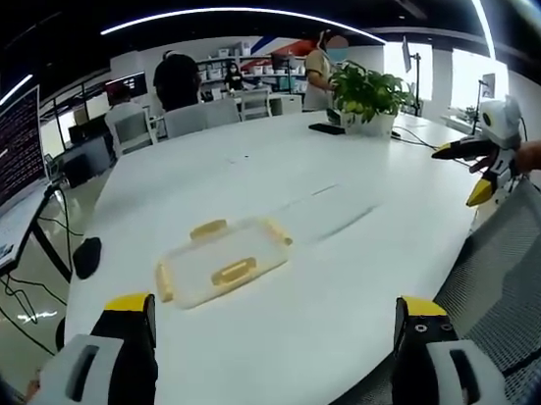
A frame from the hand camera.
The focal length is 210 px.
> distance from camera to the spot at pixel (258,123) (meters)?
1.093 m
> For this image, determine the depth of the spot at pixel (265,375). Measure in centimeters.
15.0 cm
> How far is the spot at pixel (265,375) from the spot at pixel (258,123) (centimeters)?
112.3 cm
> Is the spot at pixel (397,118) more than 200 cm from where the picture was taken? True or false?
false
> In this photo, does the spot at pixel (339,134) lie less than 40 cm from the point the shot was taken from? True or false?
false
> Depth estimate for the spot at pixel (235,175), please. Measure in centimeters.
52.5 cm
